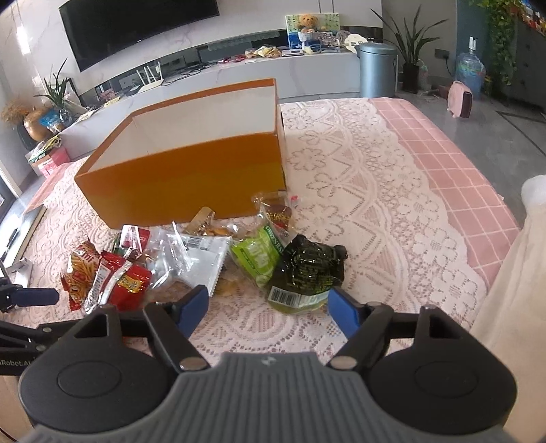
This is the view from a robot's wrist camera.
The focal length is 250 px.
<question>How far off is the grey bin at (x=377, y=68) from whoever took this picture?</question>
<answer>approx. 124.3 centimeters</answer>
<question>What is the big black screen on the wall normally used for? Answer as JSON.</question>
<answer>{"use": "watching video"}</answer>
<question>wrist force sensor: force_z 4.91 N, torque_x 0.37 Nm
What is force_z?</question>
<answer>4.91 N</answer>
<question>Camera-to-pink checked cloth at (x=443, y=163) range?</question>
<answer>approx. 35.3 centimeters</answer>
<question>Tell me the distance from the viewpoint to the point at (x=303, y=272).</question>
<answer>approx. 24.5 centimeters</answer>
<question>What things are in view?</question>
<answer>There is an open box, several packets, a patterned tablecloth, a screen, some plants, a bin and a black gripper.</answer>
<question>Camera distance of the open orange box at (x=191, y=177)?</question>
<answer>approx. 28.4 centimeters</answer>
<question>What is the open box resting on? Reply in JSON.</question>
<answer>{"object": "open box", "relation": "on", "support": "table"}</answer>
